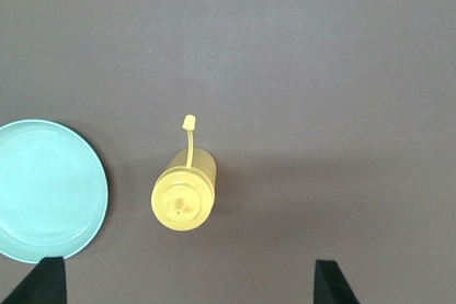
Query: How far does the yellow squeeze bottle lie from the point of view of this shot?
Result: 41.5 cm
Query: distance left right from fingers to the yellow squeeze bottle?
Result: Left by 2.4 cm
